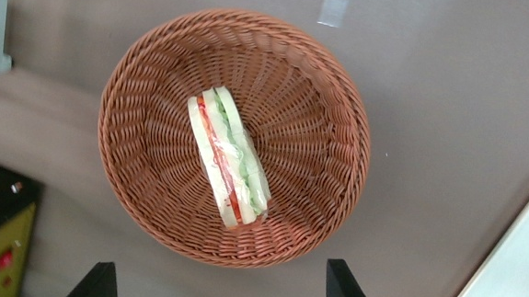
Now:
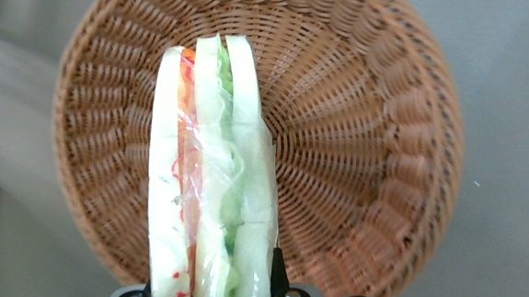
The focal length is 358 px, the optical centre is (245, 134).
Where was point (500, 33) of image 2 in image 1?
[395, 59]
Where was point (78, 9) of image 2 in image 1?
[98, 50]
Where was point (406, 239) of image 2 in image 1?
[341, 195]
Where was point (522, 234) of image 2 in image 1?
[413, 182]
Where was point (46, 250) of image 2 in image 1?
[90, 225]
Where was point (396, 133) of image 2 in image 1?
[333, 128]
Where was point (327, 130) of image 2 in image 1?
[289, 129]
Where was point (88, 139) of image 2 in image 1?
[123, 148]
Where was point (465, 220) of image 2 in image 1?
[380, 177]
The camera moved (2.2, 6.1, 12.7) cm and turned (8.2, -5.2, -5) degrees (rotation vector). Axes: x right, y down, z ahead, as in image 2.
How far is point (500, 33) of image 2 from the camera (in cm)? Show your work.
Same point in image 1: (395, 59)
Lens distortion: small
With the camera's turn undone = (395, 59) rotated by (-8.2, 5.2, 5) degrees = (436, 124)
Shift in y = 124 - 33 = 91 px
Pixels from centre = 124 - 134 = -10 px
Depth = (focal length * move down - pixels from centre * move ahead) / shift = (358 * 6.1 - (-10) * 12.7) / 91 = (2183.8 - (-127)) / 91 = 2310.8 / 91 = 25.4 cm
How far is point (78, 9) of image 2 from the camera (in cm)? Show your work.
Same point in image 1: (98, 50)
Lens distortion: small
With the camera's turn undone = (98, 50) rotated by (-8.2, 5.2, 5) degrees = (143, 94)
Shift in y = 94 - 9 = 85 px
Pixels from centre = 94 - 134 = -40 px
Depth = (focal length * move down - pixels from centre * move ahead) / shift = (358 * 6.1 - (-40) * 12.7) / 85 = (2183.8 - (-508)) / 85 = 2691.8 / 85 = 31.7 cm
